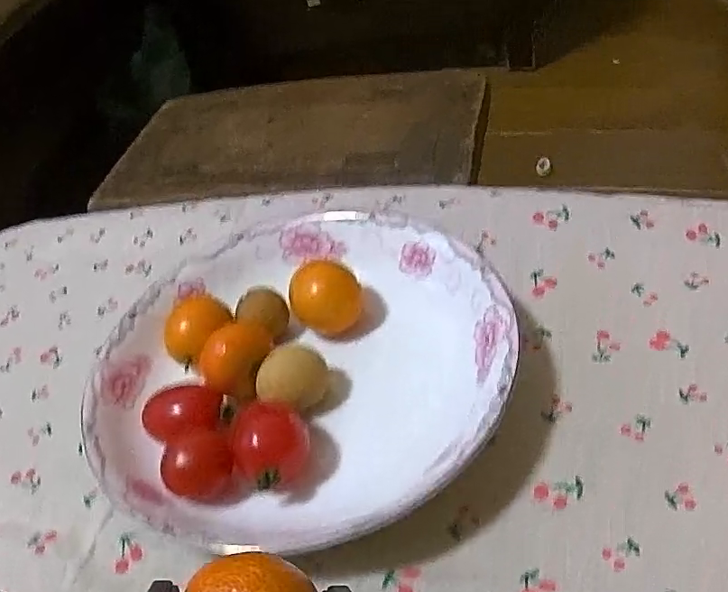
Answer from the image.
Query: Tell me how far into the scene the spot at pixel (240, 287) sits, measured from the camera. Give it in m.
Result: 0.337 m
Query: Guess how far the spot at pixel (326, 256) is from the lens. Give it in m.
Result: 0.339 m
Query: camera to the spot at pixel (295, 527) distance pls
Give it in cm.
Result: 23.5 cm
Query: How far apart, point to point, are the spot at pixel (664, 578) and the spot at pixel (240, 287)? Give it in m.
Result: 0.237 m
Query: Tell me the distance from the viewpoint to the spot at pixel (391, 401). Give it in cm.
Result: 27.7 cm
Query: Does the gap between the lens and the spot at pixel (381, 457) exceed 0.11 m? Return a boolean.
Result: True
